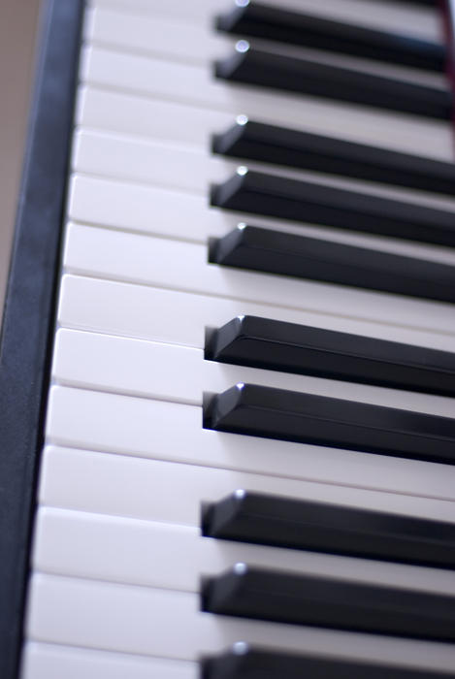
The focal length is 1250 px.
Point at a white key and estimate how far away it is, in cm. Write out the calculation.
Pixel: (264, 103)
Opposite edges: (83, 62), (450, 144)
Size in the image = sqrt((450 - 83)^2 + (144 - 62)^2) = 376 px
True size ≈ 14.0 cm
Distance = focal length * true size / size in the image = 1250 * 14.0 / 376 = 46.5 cm
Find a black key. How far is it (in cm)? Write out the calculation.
Pixel: (332, 82)
Opposite edges: (217, 61), (450, 106)
Size in the image = sqrt((450 - 217)^2 + (106 - 61)^2) = 237 px
True size ≈ 9.0 cm
Distance = focal length * true size / size in the image = 1250 * 9.0 / 237 = 47.5 cm
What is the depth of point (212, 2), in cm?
48.7
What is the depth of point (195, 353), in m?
0.405
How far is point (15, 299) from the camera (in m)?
0.413
